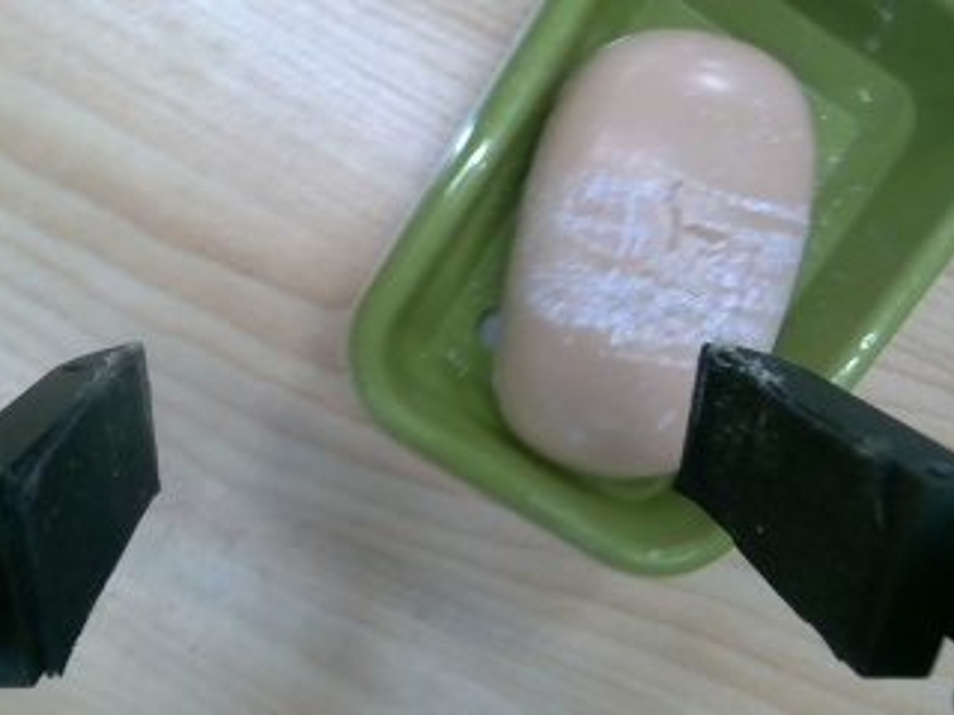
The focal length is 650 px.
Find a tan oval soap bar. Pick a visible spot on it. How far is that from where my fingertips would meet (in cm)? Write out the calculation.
Where the fingertips would meet: at (434, 394), depth: about 11.2 cm
Tan oval soap bar: at (672, 171), depth: about 12.1 cm
Forward = object depth - fingertip depth = 12.1 - 11.2 = 0.9 cm
Right of the fingertips: about 4.5 cm
Down from the fingertips: about -4.1 cm
Straight-line distance = sqrt(forward^2 + right^2 + down^2) = sqrt(0.9^2 + 4.5^2 + (-4.1)^2) = 6.2 cm
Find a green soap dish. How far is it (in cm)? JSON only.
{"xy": [904, 67], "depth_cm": 14.4}
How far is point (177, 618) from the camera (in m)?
0.177
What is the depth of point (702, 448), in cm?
9.2
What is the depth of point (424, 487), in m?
0.170
